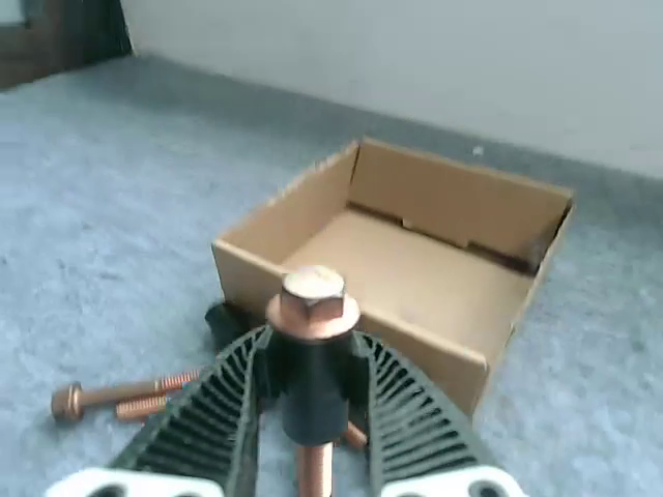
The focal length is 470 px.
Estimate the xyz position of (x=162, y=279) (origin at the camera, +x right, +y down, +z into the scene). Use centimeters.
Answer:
(-11.7, 1.9, 30.1)

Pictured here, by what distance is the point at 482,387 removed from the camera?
19.4 cm

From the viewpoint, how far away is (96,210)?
0.365 meters

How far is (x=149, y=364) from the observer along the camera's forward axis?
24.8cm

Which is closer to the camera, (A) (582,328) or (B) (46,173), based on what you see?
(A) (582,328)

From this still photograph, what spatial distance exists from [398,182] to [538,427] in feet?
0.590

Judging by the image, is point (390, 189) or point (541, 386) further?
point (390, 189)

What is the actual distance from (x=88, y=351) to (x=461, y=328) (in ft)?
0.675

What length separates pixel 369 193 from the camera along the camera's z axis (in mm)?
345

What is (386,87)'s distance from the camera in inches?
19.41

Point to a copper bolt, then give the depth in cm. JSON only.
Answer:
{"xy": [313, 295], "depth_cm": 9.5}

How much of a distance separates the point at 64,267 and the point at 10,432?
0.401 ft

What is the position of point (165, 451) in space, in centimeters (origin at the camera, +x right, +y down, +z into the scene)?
(-3.1, 3.5, 8.1)

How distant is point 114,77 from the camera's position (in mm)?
610

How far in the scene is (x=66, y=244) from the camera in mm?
331

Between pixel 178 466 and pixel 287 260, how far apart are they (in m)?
0.236

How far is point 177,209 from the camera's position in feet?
1.201

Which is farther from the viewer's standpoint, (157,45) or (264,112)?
(157,45)

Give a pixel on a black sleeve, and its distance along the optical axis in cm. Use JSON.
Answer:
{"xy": [311, 385], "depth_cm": 10.8}
